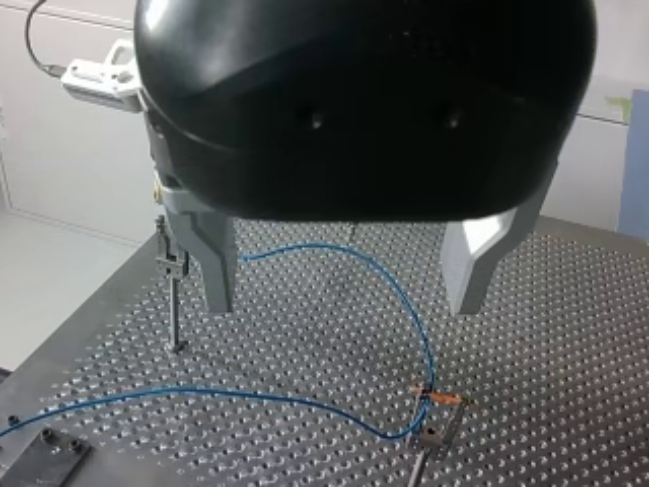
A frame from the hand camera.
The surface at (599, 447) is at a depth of 64.3 cm.
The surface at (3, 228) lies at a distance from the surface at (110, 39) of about 79.1 cm.
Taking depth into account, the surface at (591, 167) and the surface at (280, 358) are 101.7 cm apart.
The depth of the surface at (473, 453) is 61.5 cm.
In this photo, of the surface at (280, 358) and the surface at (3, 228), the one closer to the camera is the surface at (280, 358).
